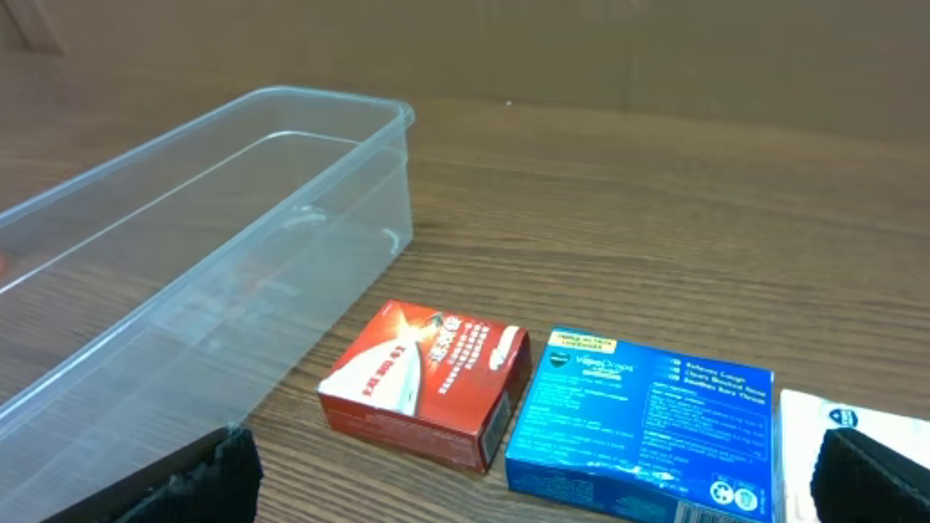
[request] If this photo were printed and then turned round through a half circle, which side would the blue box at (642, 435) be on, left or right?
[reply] left
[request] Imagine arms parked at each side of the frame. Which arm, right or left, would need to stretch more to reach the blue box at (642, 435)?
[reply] left
